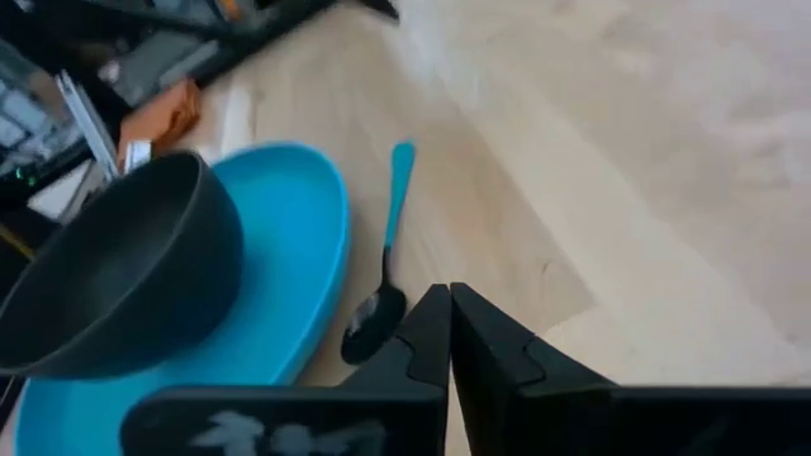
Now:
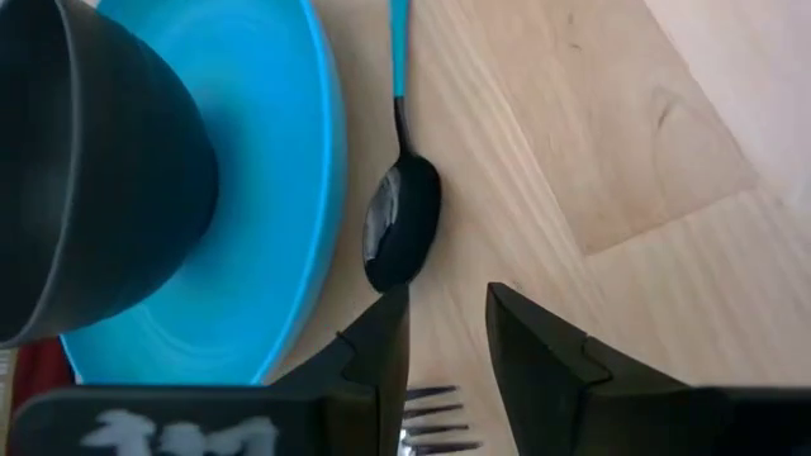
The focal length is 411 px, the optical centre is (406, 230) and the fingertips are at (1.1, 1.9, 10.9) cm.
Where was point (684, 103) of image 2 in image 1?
[556, 262]
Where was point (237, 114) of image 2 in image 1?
[271, 245]
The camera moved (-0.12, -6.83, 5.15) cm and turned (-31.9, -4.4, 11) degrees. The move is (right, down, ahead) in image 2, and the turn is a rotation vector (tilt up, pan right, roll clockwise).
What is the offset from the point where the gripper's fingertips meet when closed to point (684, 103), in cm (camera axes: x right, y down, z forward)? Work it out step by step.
Same point in image 1: (556, 262)
Lens distortion: small
With the camera's turn undone = (556, 262) rotated by (31.9, 4.4, -11) degrees = (598, -27)
Shift in y = -27 - 103 = -130 px
Pixels from centre = -27 - 230 = -257 px
Depth = (focal length * move down - pixels from centre * move ahead) / shift = (411 * (-6.83) - (-257) * 5.15) / (-130) = (-2807.13 - (-1323.55)) / (-130) = -1483.58 / (-130) = 11.4 cm
Right of the camera = (x - centre x) * depth / focal length = (684 - 406) * 11.4 / 411 = 7.7 cm
Down from the camera = (y - centre y) * depth / focal length = (103 - 230) * 11.4 / 411 = -3.5 cm
From the fingertips = (right, down, depth) - fingertips = (7.7, -3.5, 11.4) - (1.1, 1.9, 10.9) = (6.6, -5.4, 0.5) cm
Between the fingers? no
